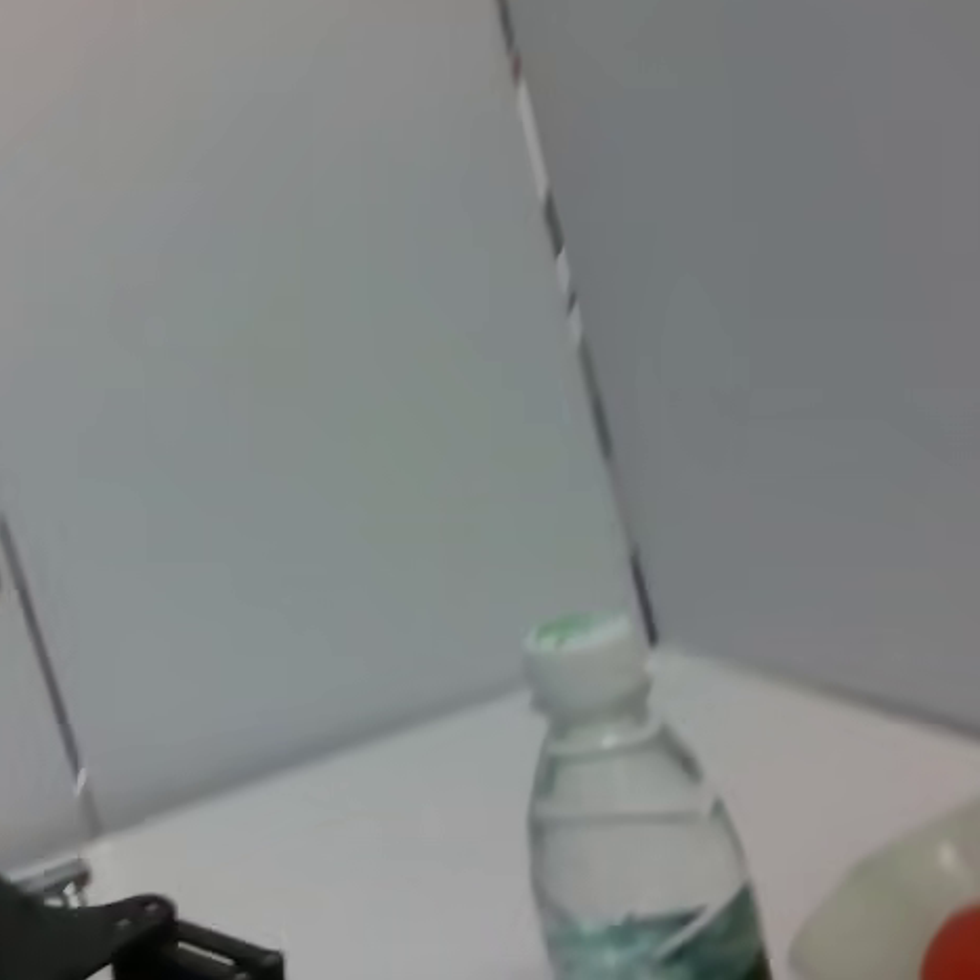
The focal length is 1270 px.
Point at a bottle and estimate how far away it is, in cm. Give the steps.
Location: (643, 892)
Opposite edges: (529, 835), (714, 794)
Size in pixels = √((714 - 529)² + (835 - 794)²) = 189 px
Actual size ≈ 5.0 cm
Distance from the camera = focal length × actual size / size in pixels = 1270 × 5.0 / 189 = 33.6 cm
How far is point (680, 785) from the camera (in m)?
0.331
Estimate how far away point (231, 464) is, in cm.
80.2
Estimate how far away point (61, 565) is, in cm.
77.9
